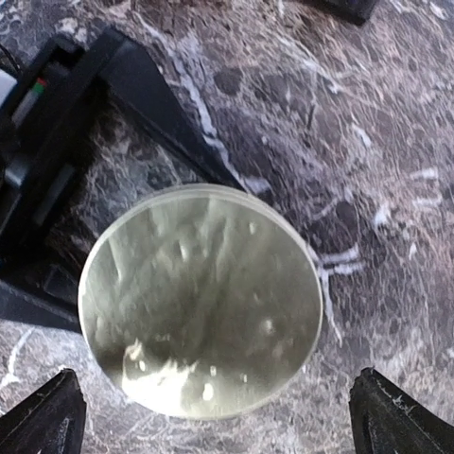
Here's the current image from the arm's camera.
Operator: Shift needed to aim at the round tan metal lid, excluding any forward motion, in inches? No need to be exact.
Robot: Left 0 inches, up 1 inch.
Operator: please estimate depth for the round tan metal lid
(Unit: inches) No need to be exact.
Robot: About 4 inches.
